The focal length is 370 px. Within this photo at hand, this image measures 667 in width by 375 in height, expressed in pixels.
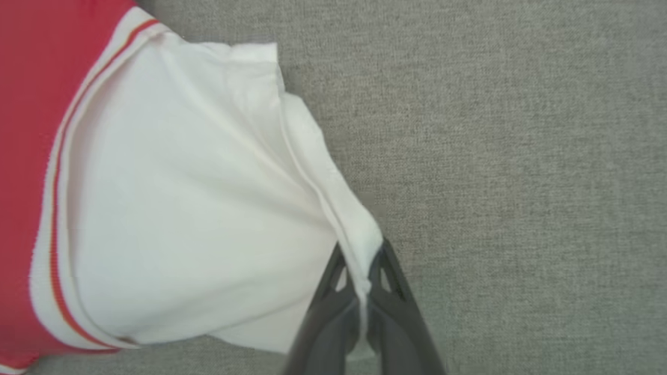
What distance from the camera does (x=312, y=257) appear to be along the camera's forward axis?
126 millimetres

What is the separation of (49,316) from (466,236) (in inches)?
6.68

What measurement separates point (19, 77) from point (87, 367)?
13.4 centimetres

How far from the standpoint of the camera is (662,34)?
0.14 meters

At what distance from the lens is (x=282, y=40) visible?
6.47 inches

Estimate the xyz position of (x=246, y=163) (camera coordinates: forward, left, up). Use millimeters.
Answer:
(133, 31, 8)

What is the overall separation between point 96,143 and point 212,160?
0.05 meters

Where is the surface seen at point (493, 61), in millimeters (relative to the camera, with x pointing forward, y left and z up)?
(151, -66, 52)

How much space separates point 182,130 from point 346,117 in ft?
0.21

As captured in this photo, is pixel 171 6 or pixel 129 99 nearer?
pixel 129 99

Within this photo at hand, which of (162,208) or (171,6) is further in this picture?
(171,6)

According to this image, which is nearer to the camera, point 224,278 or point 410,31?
point 224,278

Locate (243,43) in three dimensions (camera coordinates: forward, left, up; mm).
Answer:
(166, 39, 63)

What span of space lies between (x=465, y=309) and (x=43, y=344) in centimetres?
17.8

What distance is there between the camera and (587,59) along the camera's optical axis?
0.482 feet

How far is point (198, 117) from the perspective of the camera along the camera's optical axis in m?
0.14

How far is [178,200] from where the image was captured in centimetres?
14.0

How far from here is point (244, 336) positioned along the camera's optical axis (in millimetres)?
140

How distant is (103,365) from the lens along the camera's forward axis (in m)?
0.16

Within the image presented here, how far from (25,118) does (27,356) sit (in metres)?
0.11

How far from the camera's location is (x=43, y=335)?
149 mm
